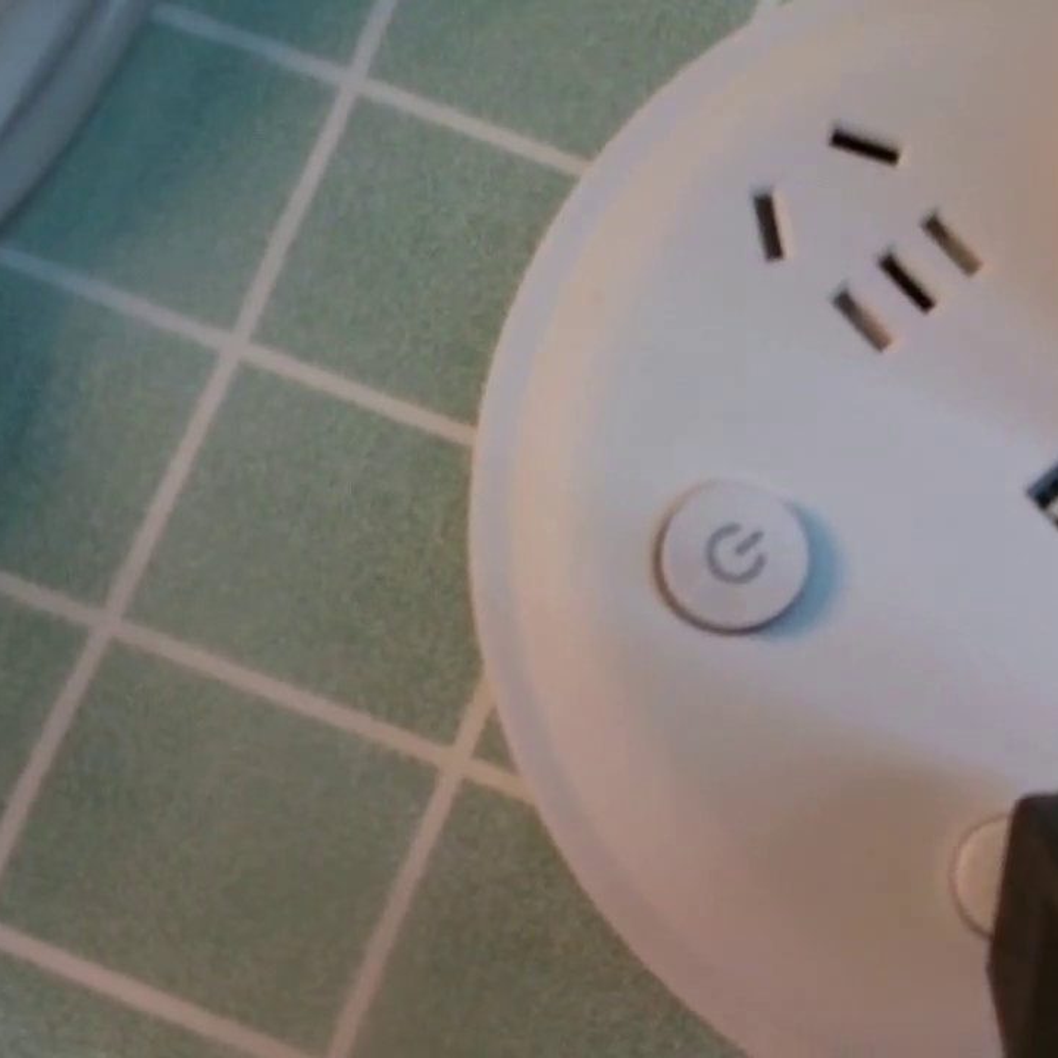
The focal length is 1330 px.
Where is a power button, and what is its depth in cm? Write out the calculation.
Location: (735, 545)
Endpoints: (733, 482), (733, 632)
Size in the image = 632 − 482 = 150 px
Physical size ≈ 1.5 cm
Depth = focal length × physical size / size in the image = 1330 × 1.5 / 150 = 13.3 cm
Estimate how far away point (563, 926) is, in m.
0.159
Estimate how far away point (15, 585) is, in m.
0.166
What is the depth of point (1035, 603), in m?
0.133
